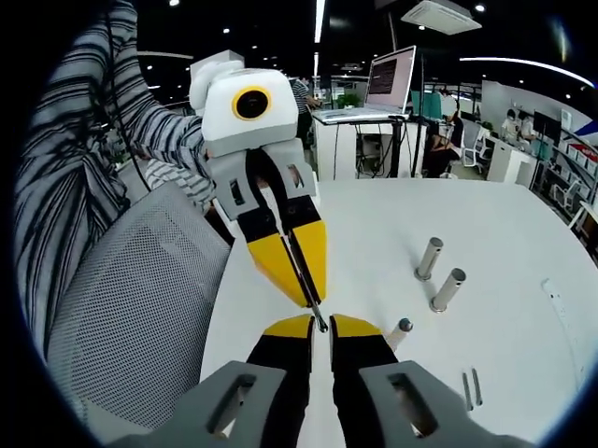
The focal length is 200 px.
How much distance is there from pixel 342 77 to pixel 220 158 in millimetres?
5069

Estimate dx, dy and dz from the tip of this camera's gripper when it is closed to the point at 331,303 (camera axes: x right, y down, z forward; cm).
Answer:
(2.1, 3.0, 10.5)

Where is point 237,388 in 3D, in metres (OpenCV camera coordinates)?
(-0.023, 0.050, 0.043)

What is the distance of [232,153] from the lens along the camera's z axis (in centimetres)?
14.4

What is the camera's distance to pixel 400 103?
0.456 m

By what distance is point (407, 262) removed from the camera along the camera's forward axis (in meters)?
0.270

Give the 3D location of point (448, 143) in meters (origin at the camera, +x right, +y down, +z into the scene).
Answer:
(1.616, -1.006, 1.742)

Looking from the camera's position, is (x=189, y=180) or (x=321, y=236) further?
(x=189, y=180)

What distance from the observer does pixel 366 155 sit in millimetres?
2591

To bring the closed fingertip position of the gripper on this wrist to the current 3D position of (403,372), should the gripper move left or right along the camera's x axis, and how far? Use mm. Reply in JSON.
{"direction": "right", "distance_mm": 27}

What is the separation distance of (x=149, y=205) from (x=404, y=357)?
1.233 ft

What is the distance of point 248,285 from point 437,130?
8.625 ft

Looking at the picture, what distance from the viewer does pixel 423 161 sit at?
75.74 inches

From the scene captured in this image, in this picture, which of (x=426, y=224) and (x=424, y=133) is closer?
(x=426, y=224)

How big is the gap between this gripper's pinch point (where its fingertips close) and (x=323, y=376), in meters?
0.092

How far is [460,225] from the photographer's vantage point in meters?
0.328

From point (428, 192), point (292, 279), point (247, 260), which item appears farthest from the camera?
point (428, 192)

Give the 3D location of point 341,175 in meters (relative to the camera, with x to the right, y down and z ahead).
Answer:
(0.334, -0.591, 2.096)

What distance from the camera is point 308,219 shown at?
125 millimetres

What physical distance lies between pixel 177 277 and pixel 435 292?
353mm

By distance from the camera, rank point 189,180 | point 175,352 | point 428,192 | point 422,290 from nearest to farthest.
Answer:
point 175,352
point 422,290
point 428,192
point 189,180

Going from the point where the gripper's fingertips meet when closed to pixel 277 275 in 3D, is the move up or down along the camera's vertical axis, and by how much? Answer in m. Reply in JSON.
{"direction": "up", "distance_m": 0.036}

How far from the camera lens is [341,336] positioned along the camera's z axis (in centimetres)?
8.6

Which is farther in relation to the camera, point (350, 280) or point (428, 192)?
point (428, 192)

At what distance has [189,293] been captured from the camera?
0.749 feet

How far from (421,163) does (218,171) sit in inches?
91.04

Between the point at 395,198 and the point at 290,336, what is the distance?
41.5 cm
